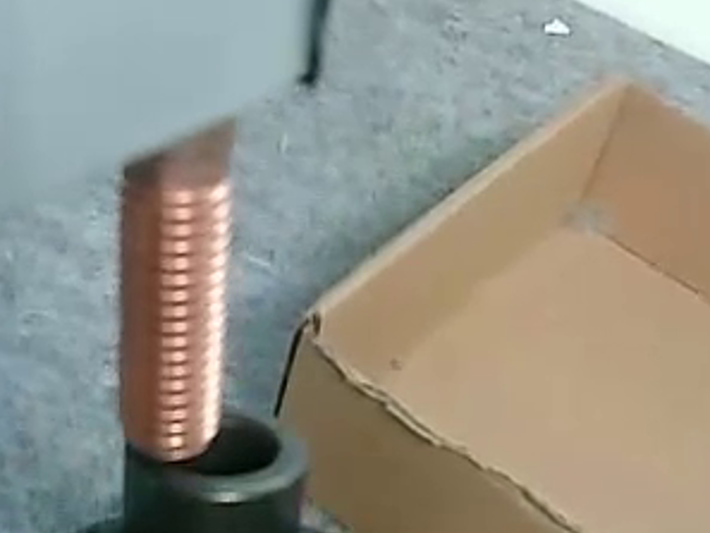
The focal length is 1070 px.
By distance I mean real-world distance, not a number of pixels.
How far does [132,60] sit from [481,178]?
21.4 centimetres

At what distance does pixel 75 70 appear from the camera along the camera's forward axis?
0.063m

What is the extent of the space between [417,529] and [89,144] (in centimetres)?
18.2

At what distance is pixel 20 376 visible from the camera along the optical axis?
0.262 meters

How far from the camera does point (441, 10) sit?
17.95 inches

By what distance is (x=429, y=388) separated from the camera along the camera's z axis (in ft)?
0.946

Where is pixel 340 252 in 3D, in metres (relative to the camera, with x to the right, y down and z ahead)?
(-0.004, -0.004, 0.327)

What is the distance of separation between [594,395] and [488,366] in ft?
0.098

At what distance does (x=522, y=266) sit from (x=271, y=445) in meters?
0.234

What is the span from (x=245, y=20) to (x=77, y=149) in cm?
1.9

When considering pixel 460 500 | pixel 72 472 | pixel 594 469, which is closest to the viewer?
pixel 460 500

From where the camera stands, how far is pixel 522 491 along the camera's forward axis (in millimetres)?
209

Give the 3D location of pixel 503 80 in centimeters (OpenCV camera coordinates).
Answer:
(5.6, -7.1, 42.6)

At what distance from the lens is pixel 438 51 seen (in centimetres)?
43.1

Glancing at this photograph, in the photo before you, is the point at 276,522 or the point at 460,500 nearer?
the point at 276,522

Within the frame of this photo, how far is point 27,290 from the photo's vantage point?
28.4 centimetres

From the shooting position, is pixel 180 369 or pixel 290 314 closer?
pixel 180 369

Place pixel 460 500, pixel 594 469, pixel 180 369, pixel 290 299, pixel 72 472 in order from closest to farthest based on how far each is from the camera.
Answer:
1. pixel 180 369
2. pixel 460 500
3. pixel 72 472
4. pixel 594 469
5. pixel 290 299

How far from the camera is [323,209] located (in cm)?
34.1

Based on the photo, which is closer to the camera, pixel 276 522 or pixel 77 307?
pixel 276 522

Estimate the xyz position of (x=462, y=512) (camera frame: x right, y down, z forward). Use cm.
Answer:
(2.2, 5.0, 22.0)

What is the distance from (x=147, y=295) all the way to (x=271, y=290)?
8.29 inches

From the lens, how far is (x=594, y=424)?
294 millimetres
